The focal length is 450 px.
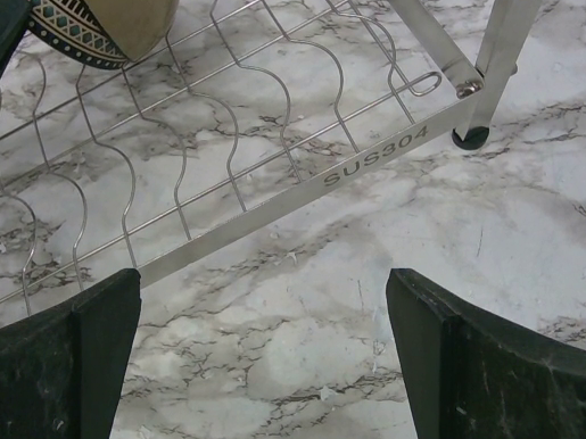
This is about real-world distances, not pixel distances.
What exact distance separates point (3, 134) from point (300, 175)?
10.77 inches

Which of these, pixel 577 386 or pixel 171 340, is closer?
pixel 577 386

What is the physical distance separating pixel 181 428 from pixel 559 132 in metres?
0.317

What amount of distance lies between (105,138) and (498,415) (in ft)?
1.188

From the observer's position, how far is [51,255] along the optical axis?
0.343 meters

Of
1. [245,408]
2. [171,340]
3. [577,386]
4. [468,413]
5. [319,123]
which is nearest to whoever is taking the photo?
[577,386]

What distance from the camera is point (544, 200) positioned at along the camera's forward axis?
0.289 m

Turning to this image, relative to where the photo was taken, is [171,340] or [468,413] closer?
[468,413]

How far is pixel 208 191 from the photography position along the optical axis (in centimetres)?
33.4

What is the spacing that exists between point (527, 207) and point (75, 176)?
33.7 cm

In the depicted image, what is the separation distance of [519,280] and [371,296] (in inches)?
3.58

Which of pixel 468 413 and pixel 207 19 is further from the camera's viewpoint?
pixel 207 19

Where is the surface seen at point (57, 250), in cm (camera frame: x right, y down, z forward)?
(-18.4, 2.4, 34.3)

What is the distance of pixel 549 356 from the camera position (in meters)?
0.074

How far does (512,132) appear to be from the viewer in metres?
0.306

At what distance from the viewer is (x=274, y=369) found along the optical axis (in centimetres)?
28.7

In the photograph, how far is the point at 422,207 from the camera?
302mm

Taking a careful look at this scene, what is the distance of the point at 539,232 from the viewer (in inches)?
11.15

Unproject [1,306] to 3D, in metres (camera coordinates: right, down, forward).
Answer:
(-0.225, 0.067, 0.338)

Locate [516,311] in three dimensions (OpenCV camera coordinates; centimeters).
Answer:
(13.5, 5.5, 27.2)

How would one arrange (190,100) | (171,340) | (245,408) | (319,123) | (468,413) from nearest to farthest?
(468,413)
(245,408)
(171,340)
(319,123)
(190,100)

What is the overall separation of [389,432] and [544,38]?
0.955 feet

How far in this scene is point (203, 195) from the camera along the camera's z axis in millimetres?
334
